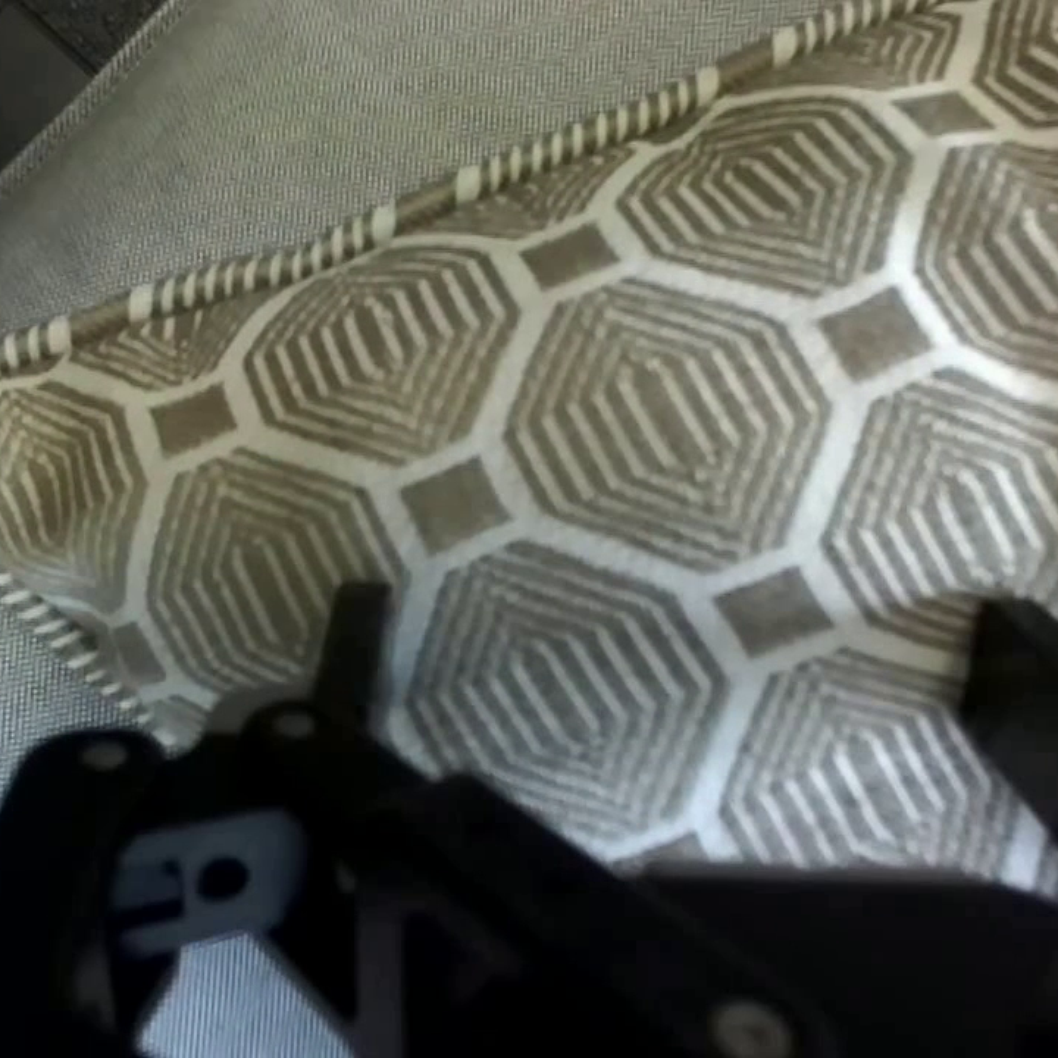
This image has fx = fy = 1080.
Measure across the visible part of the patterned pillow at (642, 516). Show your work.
Real size ≈ 12.8 cm
Edge pixels: (642, 99), (642, 855)
Size in pixels = 855 - 99 = 756 px
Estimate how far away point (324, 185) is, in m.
0.260
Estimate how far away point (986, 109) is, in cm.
17.2
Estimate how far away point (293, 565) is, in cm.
17.0
